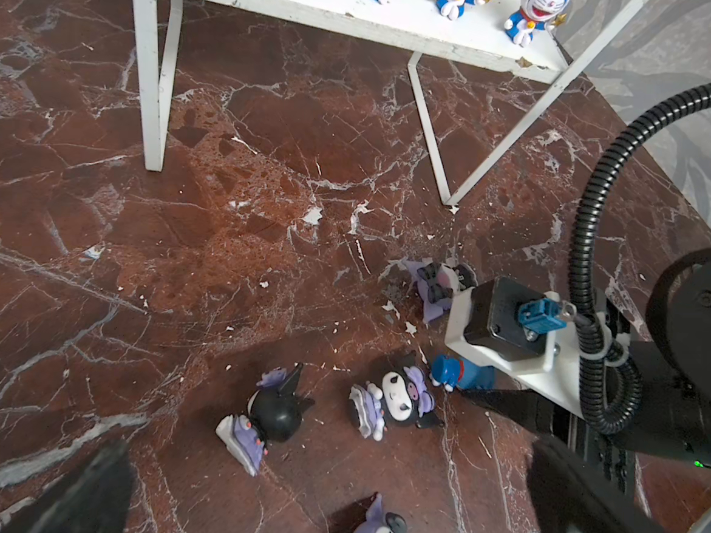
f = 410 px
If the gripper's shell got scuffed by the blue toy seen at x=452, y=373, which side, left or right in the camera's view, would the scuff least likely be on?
Left
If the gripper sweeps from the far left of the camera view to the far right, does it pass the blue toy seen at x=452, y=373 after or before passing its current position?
After
